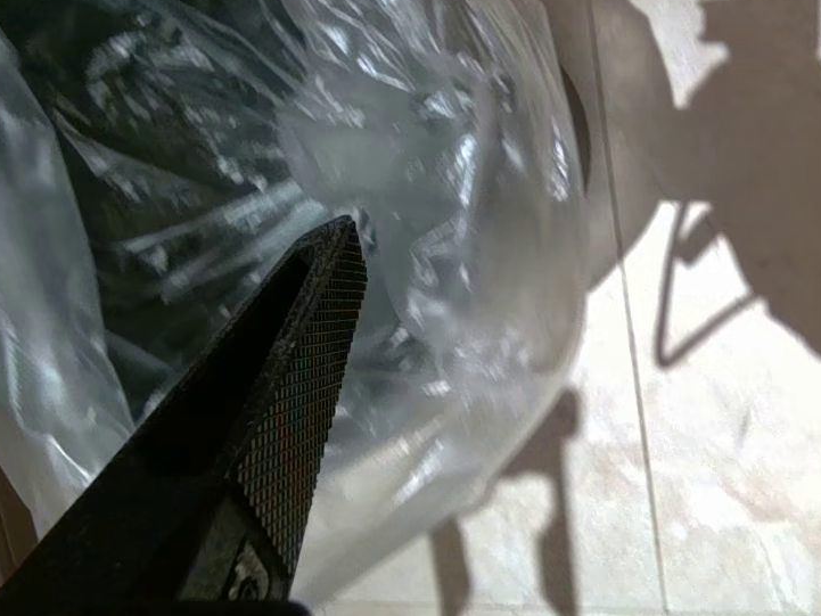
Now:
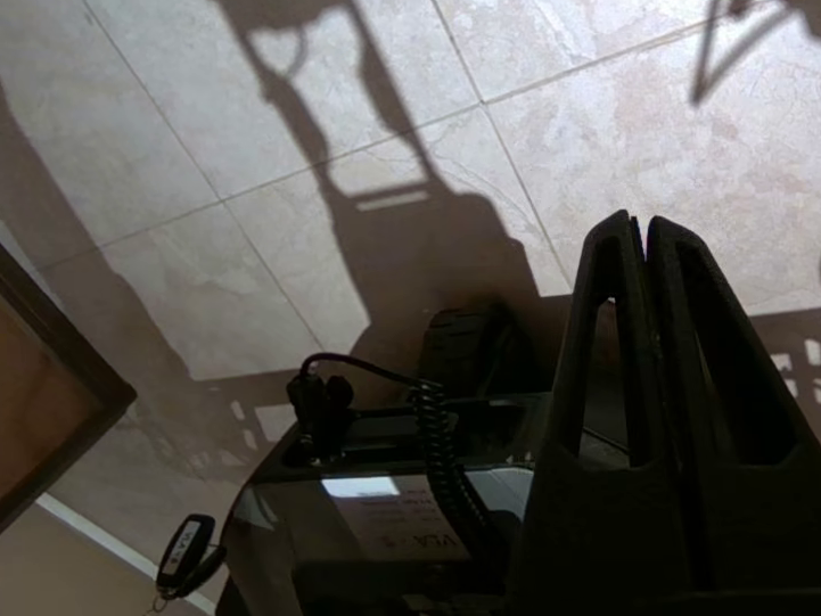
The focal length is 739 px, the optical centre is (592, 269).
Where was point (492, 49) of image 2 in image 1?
[697, 566]
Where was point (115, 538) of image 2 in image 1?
out of view
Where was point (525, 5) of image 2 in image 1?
[750, 539]
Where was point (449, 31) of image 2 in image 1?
[657, 535]
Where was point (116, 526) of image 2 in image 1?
out of view
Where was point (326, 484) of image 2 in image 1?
out of view
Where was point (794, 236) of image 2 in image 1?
out of view
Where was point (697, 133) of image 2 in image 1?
out of view
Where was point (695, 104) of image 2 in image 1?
out of view
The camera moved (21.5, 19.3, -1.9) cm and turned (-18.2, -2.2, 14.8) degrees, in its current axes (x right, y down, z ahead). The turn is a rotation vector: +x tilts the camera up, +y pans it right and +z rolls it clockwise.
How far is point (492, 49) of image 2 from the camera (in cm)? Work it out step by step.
Match in image 1: (697, 566)
Lens distortion: small
With the camera's turn undone = (697, 566) rotated by (18.2, 2.2, -14.8) degrees = (757, 283)
Shift in x = 757 − 492 = 265 px
Pixels from centre = 757 − 592 = 165 px
Depth = (focal length × move right − pixels from centre × move ahead) ÷ shift = (739 × 21.5 − 165 × (-1.9)) ÷ 265 = (15888.5 − (-313.5)) ÷ 265 = 16202 ÷ 265 = 61.1 cm
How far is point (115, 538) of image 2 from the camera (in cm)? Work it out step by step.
Match in image 1: out of view, so can't triangulate
Depth by eye ≈ 110.5 cm
